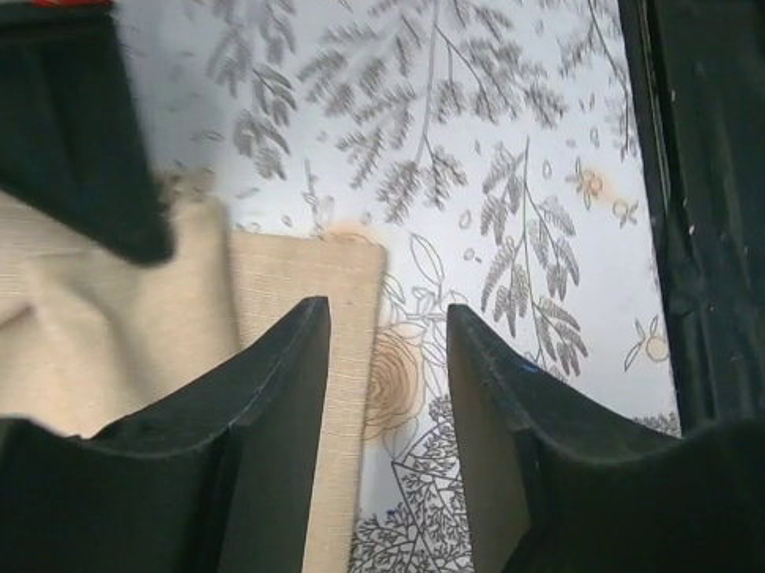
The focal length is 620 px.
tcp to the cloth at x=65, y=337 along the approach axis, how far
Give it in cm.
Approx. 1.8 cm
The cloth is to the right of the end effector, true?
No
